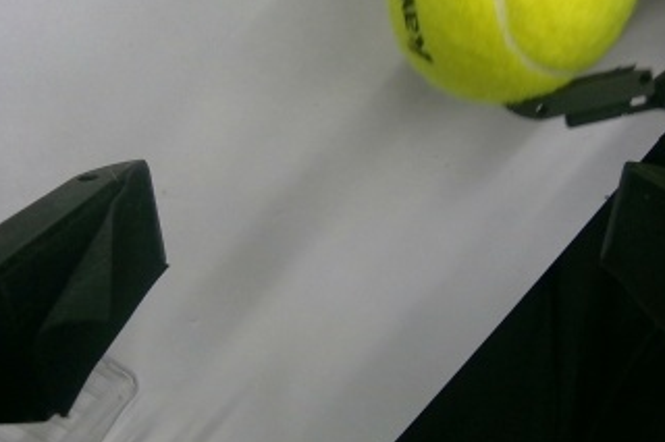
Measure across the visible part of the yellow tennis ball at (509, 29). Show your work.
True span: about 6.0 cm
Edges: (395, 29), (622, 29)
Span in the image = 622 - 395 = 227 px
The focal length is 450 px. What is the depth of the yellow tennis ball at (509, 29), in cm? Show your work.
Distance from the camera = focal length * true span / span in the image = 450 * 6.0 / 227 = 11.9 cm
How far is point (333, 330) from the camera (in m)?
0.209
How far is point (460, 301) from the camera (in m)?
0.214
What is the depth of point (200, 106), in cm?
18.7
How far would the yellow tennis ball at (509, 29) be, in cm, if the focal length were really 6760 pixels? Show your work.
Distance from the camera = focal length * true span / span in the image = 6760 * 6.0 / 227 = 178.7 cm
